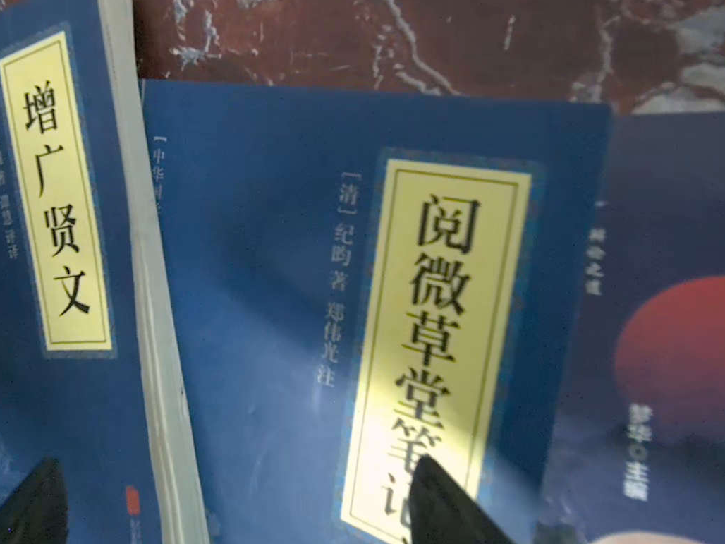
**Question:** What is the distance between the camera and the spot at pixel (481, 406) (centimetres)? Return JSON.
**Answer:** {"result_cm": 12.9}

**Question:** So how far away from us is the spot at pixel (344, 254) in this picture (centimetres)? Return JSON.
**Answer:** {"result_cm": 13.0}

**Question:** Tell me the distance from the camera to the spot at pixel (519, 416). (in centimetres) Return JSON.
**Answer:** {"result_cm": 12.7}

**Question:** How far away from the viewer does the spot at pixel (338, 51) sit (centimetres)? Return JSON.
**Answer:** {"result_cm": 13.9}

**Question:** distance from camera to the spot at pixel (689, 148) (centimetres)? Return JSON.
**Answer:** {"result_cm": 12.7}

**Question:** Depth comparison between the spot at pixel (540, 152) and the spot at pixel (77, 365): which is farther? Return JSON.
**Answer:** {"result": "spot at pixel (77, 365)"}

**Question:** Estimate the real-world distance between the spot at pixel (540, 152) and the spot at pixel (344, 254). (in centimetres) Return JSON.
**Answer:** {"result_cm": 4.9}

